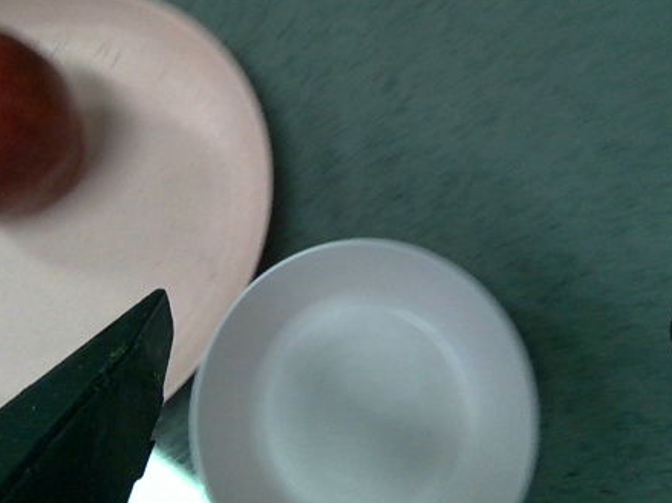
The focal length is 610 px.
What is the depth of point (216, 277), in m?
0.271
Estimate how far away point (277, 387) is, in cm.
25.4
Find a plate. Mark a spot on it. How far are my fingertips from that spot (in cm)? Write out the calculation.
Where the fingertips would meet: at (408, 306), depth: about 10.0 cm
Plate: at (365, 395), depth: about 25.8 cm
Forward = object depth - fingertip depth = 25.8 - 10.0 = 15.8 cm
Right of the fingertips: about -0.6 cm
Down from the fingertips: about 7.4 cm
Total distance = sqrt(forward^2 + right^2 + down^2) = sqrt(15.8^2 + (-0.6)^2 + 7.4^2) = 17.5 cm
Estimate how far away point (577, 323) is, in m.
0.270
